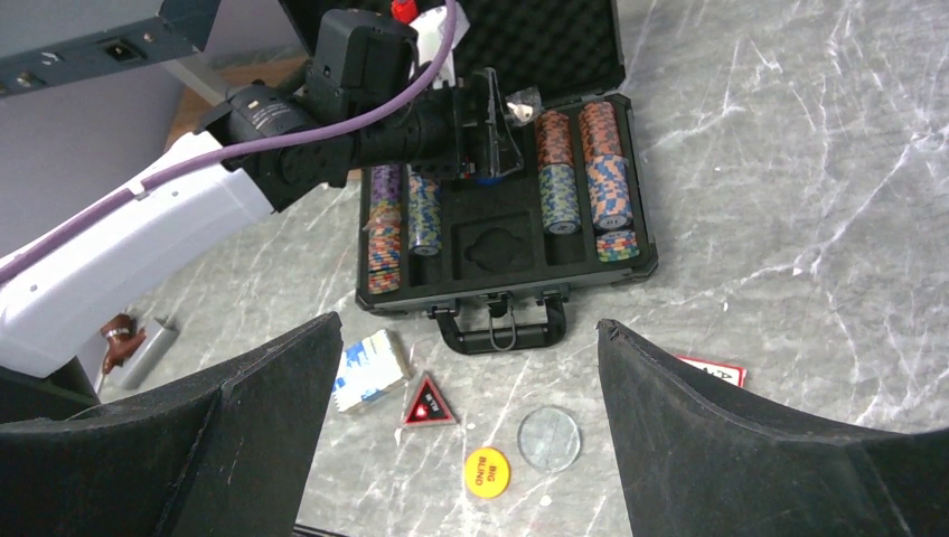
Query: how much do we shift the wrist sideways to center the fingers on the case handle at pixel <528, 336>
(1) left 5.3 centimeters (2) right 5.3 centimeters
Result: (2) right 5.3 centimeters
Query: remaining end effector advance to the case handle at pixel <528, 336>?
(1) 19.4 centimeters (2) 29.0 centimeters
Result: (1) 19.4 centimeters
